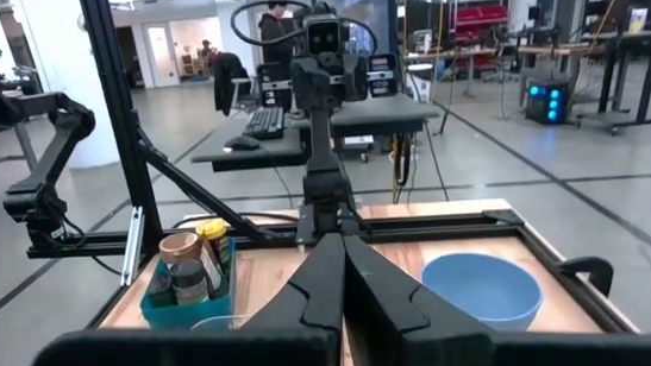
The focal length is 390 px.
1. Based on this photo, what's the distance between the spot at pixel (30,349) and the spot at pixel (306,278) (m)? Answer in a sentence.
The straight-line distance between the spot at pixel (30,349) and the spot at pixel (306,278) is 2.18 meters.
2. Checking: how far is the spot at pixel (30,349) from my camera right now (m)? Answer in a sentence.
The scene depth at the spot at pixel (30,349) is 1.65 meters.
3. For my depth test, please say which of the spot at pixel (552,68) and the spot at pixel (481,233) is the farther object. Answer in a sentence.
Depth comparison of the spot at pixel (552,68) and the spot at pixel (481,233): the farther is the spot at pixel (552,68).
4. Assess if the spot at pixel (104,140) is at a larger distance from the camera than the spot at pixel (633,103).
no
